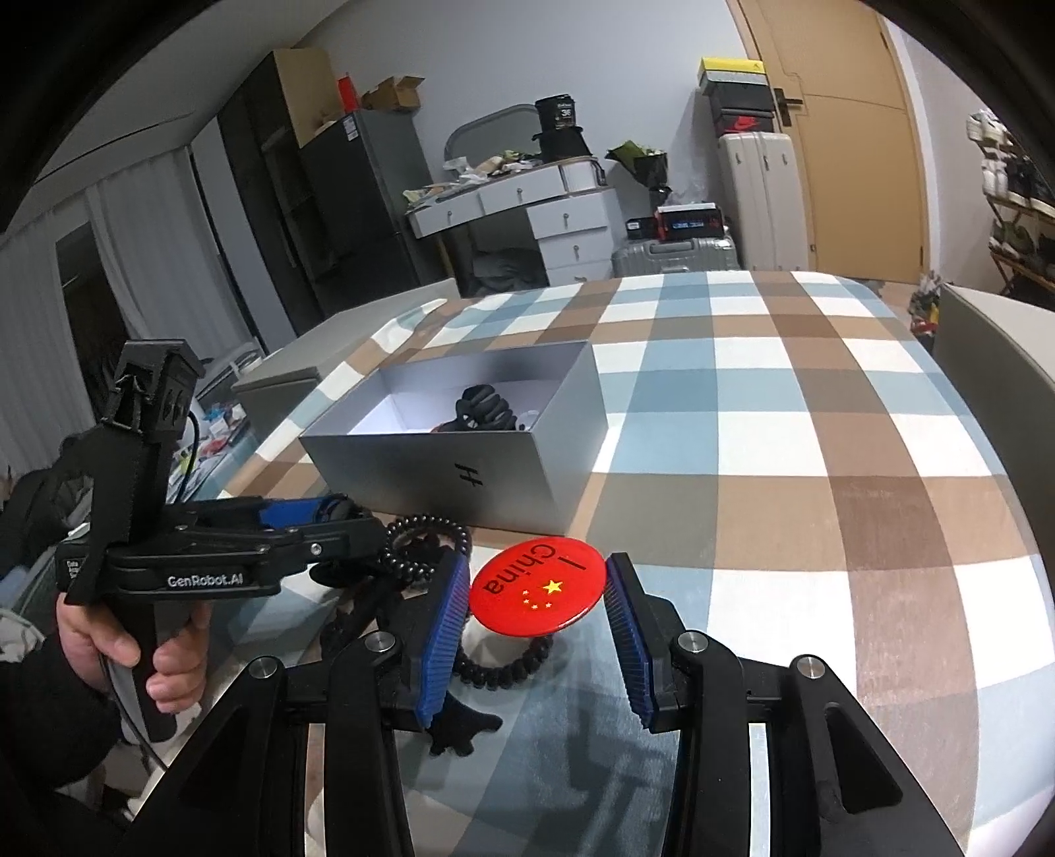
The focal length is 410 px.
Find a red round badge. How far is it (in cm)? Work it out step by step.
Position in the image: (540, 584)
Opposite edges: (472, 613), (604, 562)
Apparent size = sqrt((604 - 472)^2 + (613 - 562)^2) = 142 px
True size ≈ 4.1 cm
Distance = focal length * true size / apparent size = 410 * 4.1 / 142 = 11.8 cm
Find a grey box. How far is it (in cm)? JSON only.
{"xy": [503, 480], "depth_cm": 19.1}
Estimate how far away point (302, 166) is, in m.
1.660
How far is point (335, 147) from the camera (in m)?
1.461
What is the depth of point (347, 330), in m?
0.635
